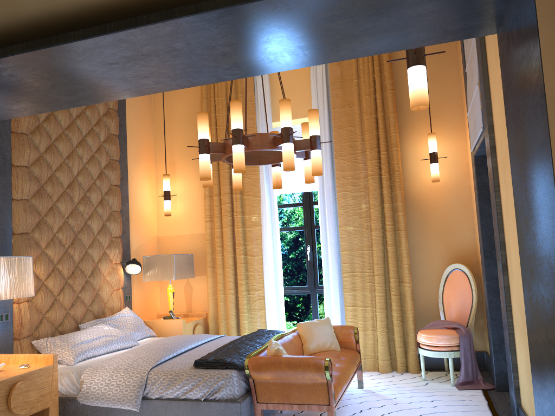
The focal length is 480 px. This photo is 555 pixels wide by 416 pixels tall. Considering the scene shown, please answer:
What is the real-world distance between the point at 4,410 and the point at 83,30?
2.59 meters

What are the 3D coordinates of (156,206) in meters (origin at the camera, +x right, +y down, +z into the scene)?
(-1.61, -0.16, 6.39)

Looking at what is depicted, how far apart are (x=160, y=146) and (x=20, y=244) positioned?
2.71 metres

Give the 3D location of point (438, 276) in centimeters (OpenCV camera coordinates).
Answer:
(177, 65, 531)

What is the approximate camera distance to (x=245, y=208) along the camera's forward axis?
231 inches

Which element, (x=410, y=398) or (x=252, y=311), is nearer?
(x=410, y=398)

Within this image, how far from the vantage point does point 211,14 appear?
5.15 feet

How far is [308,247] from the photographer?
5.98 meters

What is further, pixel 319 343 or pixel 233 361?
pixel 319 343

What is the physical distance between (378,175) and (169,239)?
2.81 m

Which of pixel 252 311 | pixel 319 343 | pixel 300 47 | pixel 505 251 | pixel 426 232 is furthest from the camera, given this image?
pixel 252 311

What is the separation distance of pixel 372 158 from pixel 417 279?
1441mm

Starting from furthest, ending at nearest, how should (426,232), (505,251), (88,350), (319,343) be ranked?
(426,232) → (319,343) → (88,350) → (505,251)

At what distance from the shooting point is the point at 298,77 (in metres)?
5.93

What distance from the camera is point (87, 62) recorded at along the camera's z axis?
73.9 inches

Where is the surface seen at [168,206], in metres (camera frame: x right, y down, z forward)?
(-1.38, -0.15, 6.08)

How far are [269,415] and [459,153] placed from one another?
11.3 feet

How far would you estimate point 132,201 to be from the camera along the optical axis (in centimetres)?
587

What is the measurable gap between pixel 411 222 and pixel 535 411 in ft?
12.5

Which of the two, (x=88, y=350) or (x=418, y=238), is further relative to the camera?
(x=418, y=238)

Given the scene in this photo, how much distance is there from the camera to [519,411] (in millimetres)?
3299

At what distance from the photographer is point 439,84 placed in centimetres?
544

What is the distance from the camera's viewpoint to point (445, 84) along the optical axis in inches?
213
